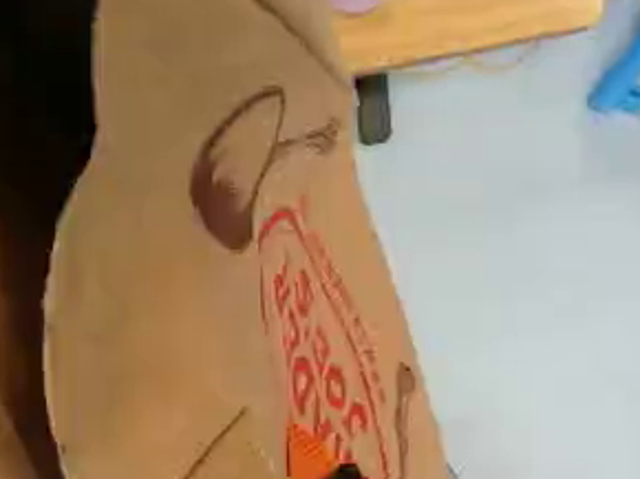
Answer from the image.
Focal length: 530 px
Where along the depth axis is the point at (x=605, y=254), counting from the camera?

1.348 metres from the camera.

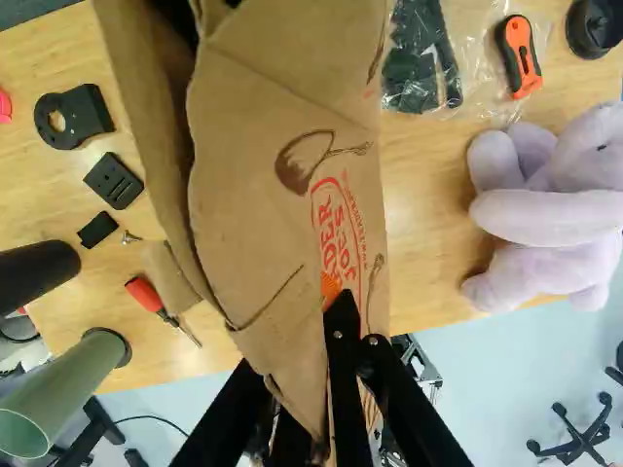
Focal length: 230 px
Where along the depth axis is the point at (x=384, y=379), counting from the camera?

0.106 metres from the camera.

